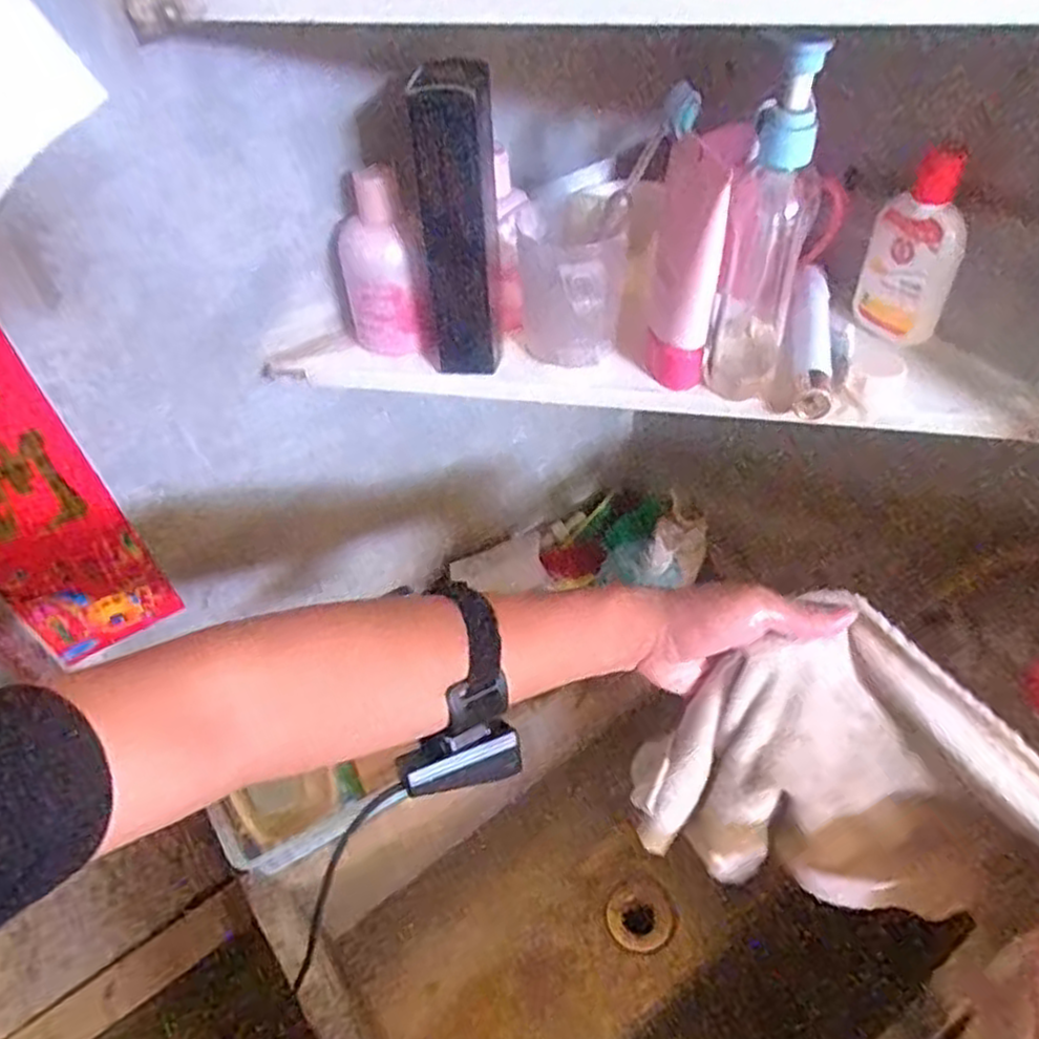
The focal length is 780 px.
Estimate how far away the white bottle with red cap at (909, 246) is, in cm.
50.9
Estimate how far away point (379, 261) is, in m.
0.506
